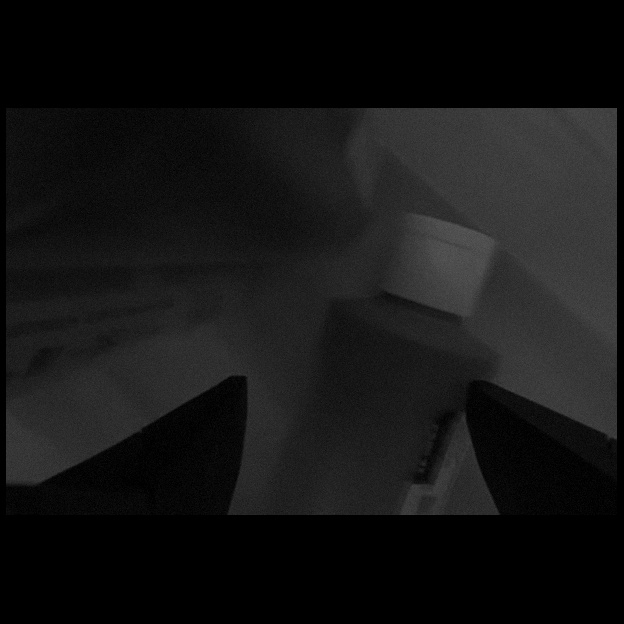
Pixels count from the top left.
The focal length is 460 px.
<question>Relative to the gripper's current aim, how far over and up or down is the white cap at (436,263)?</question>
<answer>2.1 cm right / 2.7 cm up</answer>
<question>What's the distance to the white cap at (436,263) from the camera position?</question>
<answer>11.9 cm</answer>
